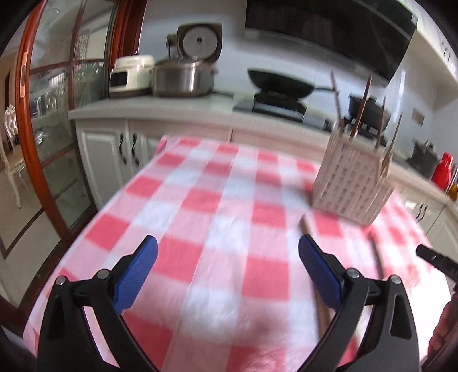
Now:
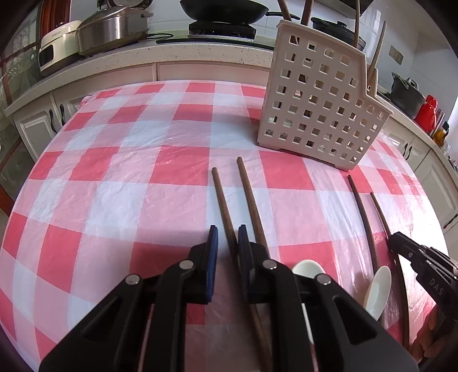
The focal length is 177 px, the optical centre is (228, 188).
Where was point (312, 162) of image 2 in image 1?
[344, 220]
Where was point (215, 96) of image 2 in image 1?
[280, 167]
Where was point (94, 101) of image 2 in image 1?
[179, 146]
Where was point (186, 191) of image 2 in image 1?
[275, 232]
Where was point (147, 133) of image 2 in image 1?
[240, 189]
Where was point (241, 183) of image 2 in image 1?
[304, 230]
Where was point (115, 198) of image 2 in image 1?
[229, 229]
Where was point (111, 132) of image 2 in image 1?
[210, 181]
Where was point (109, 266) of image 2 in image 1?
[230, 268]
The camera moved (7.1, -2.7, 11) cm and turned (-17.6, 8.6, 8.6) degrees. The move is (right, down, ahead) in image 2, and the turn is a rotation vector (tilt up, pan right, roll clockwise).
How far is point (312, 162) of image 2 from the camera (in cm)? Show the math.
Same point in image 1: (344, 220)
Lens distortion: too large to triangulate
Depth by eye ≈ 20.3 cm
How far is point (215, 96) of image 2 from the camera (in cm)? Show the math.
Same point in image 1: (280, 167)
Lens distortion: too large to triangulate
Depth by eye ≈ 29.2 cm
